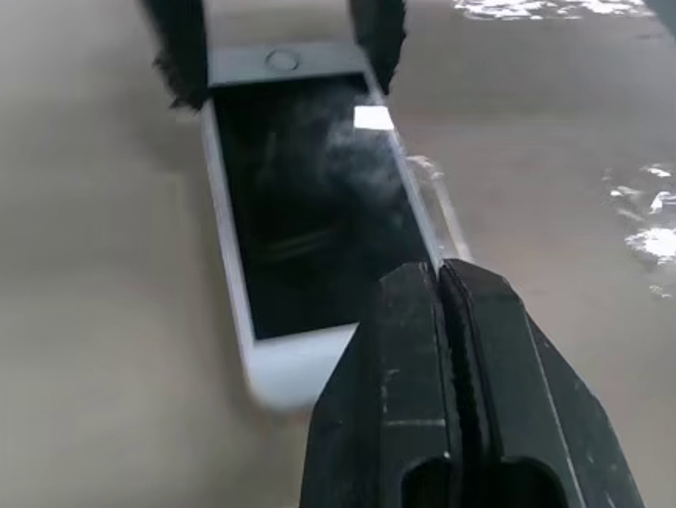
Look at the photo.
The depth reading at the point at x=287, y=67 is one hundred ninety-eight millimetres.
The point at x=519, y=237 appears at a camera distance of one hundred ninety-two millimetres.
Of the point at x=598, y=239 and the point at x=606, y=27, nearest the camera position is the point at x=598, y=239.
